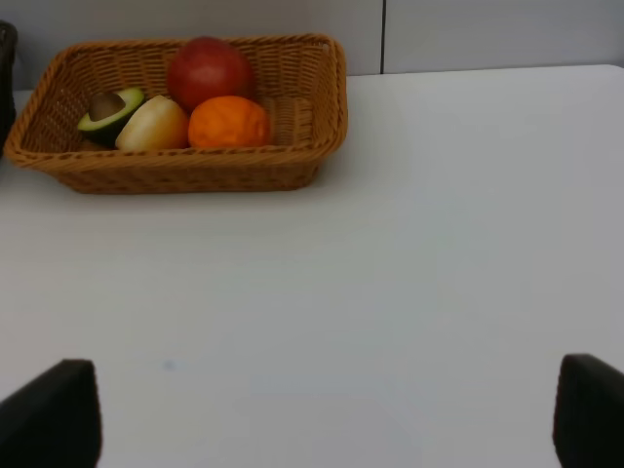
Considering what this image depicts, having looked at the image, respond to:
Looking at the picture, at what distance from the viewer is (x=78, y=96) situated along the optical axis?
602 mm

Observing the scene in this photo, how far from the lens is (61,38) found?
634 mm

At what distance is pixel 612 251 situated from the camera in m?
0.465

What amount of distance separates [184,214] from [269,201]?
0.076m

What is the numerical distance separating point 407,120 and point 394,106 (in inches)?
1.08

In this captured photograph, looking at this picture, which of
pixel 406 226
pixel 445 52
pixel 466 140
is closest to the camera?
pixel 406 226

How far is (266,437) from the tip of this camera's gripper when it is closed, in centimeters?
27.4

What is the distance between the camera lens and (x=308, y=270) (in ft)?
1.540

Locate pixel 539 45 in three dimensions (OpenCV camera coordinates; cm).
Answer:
(24.7, -20.8, 63.9)

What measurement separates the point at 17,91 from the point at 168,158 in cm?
32.3

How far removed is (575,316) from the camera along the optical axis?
0.424 m

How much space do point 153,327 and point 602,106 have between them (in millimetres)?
482

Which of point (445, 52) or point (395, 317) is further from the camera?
point (445, 52)

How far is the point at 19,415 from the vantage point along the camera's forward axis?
9.2 centimetres

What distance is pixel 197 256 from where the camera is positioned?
0.486 metres

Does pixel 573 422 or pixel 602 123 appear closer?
pixel 573 422

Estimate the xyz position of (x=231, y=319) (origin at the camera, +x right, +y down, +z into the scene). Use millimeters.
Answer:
(-59, 60, 440)

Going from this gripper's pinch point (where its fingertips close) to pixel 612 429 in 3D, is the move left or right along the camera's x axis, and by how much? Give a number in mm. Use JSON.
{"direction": "right", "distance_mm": 46}

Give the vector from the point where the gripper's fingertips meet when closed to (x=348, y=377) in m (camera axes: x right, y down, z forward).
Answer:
(0.021, 0.064, 0.280)

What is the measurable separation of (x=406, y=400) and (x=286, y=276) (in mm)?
137

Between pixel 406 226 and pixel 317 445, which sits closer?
pixel 317 445

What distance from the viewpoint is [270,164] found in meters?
0.471

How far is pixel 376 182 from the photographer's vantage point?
0.538m

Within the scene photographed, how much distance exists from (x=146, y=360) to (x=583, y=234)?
1.158 feet

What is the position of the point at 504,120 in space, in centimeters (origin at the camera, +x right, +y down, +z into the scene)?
(19.4, -11.8, 59.1)

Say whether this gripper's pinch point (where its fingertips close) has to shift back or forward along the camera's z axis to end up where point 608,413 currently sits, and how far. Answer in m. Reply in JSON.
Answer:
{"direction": "back", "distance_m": 0.019}

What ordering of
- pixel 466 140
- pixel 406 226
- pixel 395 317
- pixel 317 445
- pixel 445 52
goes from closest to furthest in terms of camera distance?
pixel 317 445 < pixel 395 317 < pixel 406 226 < pixel 466 140 < pixel 445 52
